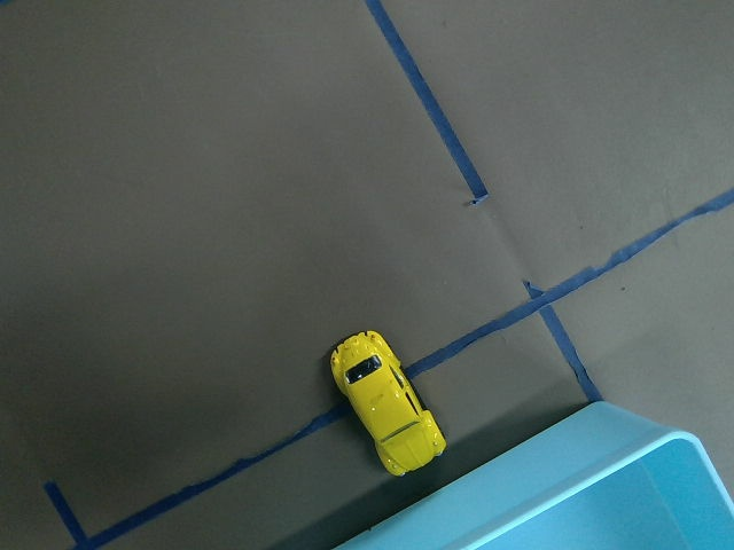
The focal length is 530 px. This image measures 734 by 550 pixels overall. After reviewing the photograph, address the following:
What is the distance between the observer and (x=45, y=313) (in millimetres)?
402

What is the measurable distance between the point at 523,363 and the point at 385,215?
0.497ft

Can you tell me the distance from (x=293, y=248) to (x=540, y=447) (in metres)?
0.231

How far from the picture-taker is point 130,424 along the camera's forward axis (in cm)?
40.5

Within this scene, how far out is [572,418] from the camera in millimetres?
390

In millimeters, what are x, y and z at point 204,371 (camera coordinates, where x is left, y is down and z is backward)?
(124, 75, -403)

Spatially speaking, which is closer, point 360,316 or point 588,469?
point 588,469

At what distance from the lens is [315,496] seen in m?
0.405

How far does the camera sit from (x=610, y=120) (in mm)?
387

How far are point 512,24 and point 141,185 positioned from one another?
0.978ft

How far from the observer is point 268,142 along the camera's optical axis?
1.289ft

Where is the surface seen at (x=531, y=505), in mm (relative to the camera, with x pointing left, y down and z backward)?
(-96, 137, -310)

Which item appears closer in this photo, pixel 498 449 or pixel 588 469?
pixel 588 469

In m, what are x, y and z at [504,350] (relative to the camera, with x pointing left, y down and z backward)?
(-0.102, 0.058, -0.397)

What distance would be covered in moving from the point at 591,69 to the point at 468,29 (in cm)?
9.4

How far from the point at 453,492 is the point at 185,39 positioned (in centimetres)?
38.8

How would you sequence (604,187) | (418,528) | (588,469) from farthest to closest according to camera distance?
1. (604,187)
2. (418,528)
3. (588,469)

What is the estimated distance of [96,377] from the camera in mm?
404

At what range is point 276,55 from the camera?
1.281 feet

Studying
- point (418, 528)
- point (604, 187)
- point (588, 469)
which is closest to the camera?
point (588, 469)

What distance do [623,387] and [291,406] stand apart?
0.250 m

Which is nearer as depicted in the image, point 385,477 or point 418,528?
point 418,528

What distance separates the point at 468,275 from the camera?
395 mm
